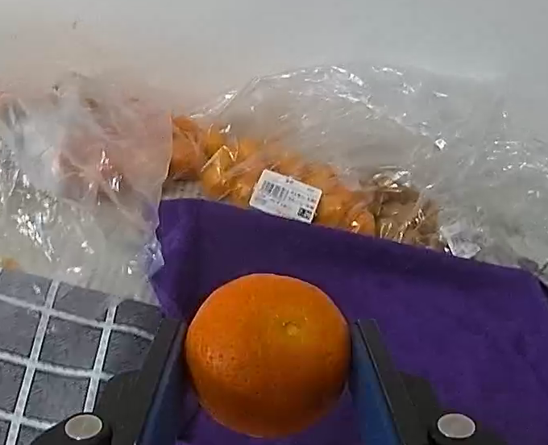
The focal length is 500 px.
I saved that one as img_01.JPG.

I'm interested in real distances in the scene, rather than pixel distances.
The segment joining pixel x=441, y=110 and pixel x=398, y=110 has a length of 42 millimetres.
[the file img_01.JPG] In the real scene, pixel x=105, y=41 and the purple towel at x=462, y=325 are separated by 437 millimetres, point to point.
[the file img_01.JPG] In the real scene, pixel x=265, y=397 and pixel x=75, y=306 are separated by 248 millimetres, point to point.
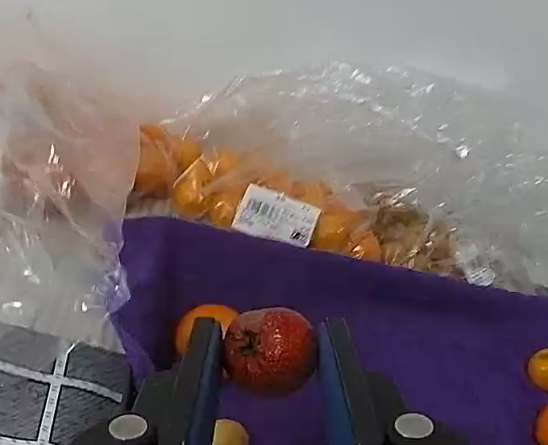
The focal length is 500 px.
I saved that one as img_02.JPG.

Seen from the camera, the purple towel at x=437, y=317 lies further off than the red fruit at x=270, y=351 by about 239 millimetres.
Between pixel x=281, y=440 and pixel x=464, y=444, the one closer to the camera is pixel x=464, y=444.
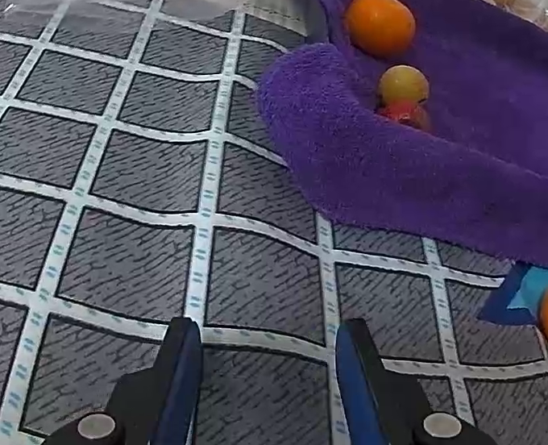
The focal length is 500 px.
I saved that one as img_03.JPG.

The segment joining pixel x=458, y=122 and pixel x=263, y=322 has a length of 161 millimetres.
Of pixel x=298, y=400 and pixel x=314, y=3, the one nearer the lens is pixel x=298, y=400.
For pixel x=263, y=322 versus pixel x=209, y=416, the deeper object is pixel x=263, y=322.
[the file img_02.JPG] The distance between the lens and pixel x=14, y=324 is 228 millimetres.
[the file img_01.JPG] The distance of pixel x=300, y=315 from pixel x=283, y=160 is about 356 millimetres.
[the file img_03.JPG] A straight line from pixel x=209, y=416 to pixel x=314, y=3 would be 198 millimetres long.
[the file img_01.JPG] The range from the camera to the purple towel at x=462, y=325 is 403 millimetres.
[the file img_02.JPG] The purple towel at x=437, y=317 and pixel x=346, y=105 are 175 millimetres apart.
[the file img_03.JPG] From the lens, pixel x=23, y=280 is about 125 millimetres away.
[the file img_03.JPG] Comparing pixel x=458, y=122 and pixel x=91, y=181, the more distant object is pixel x=458, y=122.
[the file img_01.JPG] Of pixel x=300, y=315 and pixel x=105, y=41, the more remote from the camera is pixel x=105, y=41.
